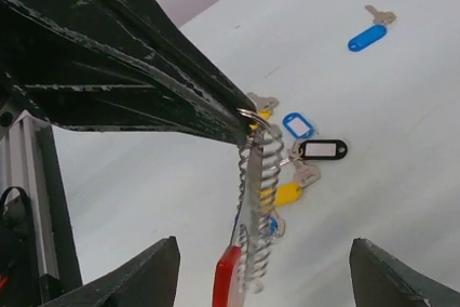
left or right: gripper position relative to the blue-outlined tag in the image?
Left
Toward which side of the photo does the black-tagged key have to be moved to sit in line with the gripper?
Left
